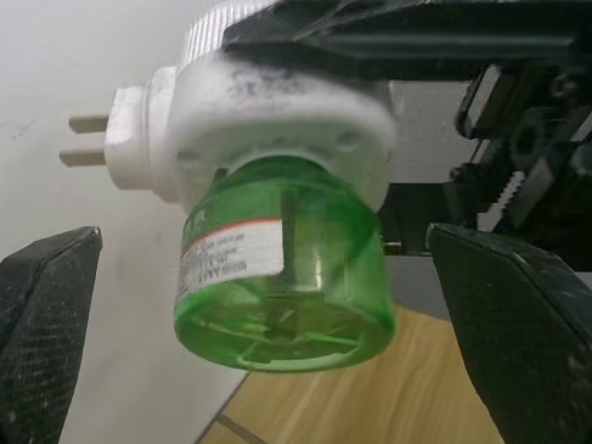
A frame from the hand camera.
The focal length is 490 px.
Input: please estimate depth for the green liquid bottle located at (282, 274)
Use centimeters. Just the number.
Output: 8.2
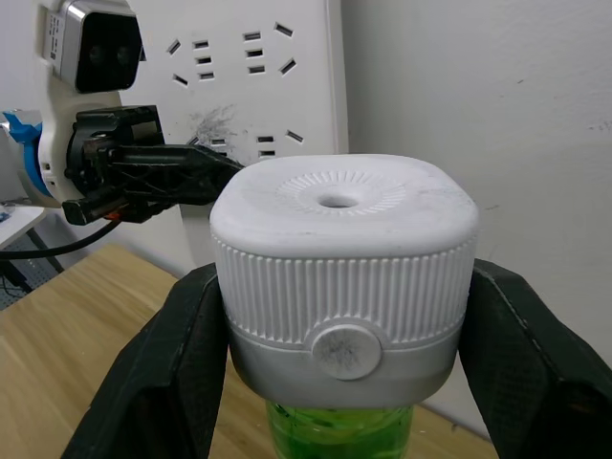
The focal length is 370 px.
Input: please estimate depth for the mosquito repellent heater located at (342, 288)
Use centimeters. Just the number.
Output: 6.6
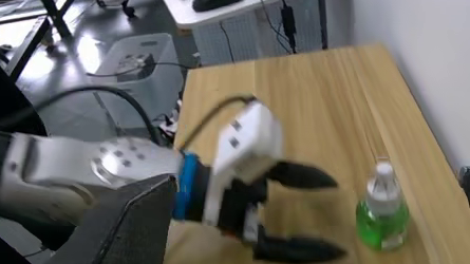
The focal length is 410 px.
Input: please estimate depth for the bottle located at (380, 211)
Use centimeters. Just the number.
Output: 32.7
